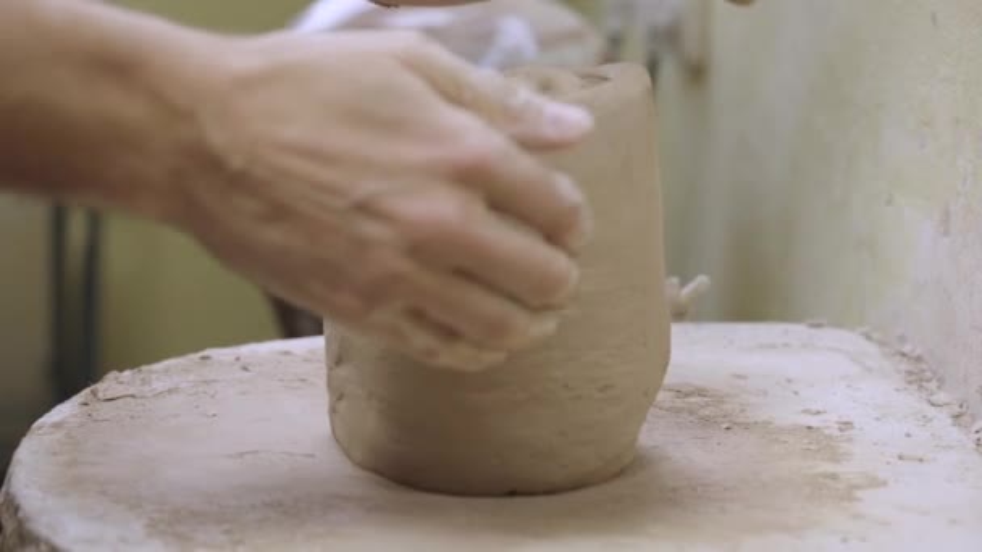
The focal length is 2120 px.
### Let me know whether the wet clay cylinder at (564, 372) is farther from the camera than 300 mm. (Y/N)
Y.

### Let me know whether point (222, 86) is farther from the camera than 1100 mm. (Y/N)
N.

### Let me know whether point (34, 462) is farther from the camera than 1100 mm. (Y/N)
N.

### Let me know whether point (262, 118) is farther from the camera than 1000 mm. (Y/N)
N.

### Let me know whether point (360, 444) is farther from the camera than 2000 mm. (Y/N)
N.

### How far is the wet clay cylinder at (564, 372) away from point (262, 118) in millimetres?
162 mm.

